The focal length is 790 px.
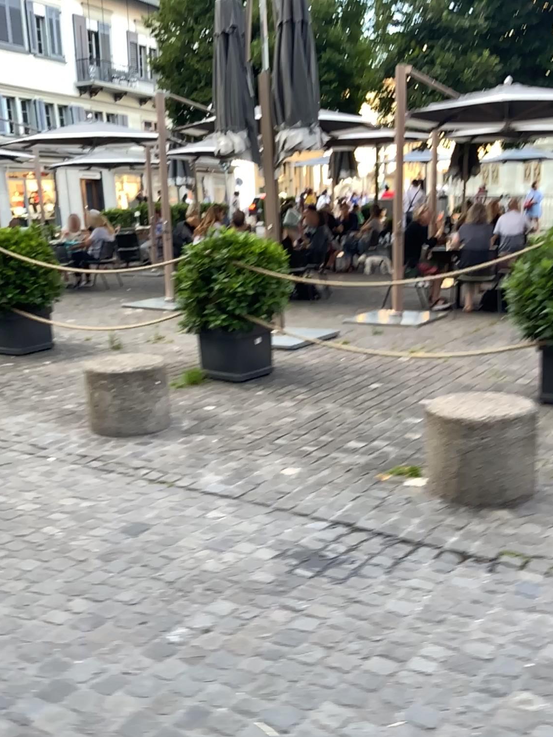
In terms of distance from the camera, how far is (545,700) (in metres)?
2.06

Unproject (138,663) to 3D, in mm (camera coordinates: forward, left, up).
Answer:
(2290, 403, -862)

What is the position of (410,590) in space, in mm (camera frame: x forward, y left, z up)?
(2708, -465, -772)

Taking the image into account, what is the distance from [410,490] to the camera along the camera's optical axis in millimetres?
3651

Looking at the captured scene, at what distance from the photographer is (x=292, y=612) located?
257cm

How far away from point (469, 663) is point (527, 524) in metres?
1.13

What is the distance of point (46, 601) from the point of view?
2.69 metres

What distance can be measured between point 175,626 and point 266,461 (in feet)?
5.58

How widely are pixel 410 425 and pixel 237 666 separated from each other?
2.68 metres

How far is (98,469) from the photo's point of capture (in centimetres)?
407

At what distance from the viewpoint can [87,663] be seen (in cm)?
230

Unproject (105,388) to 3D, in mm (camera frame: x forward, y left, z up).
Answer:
(4686, 1006, -119)

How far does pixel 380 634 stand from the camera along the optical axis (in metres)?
2.42

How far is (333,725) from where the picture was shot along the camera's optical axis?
1.98 meters

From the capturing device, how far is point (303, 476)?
12.8 feet
